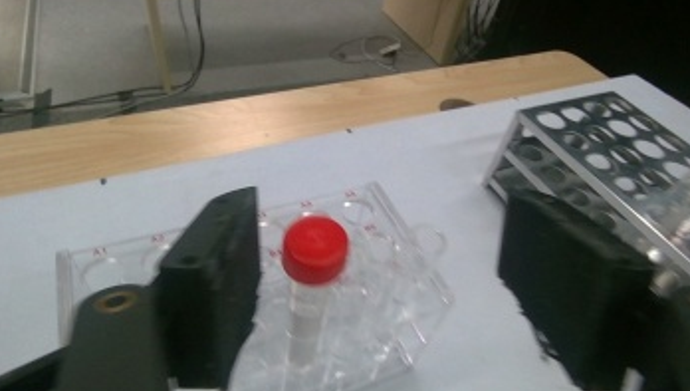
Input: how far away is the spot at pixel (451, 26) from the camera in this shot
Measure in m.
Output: 1.787
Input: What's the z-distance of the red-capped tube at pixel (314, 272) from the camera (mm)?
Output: 130
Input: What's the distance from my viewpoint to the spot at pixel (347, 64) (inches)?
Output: 72.8
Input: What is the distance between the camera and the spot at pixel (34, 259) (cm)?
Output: 25.5
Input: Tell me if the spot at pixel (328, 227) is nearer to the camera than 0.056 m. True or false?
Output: false
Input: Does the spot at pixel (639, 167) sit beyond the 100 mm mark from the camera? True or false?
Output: true
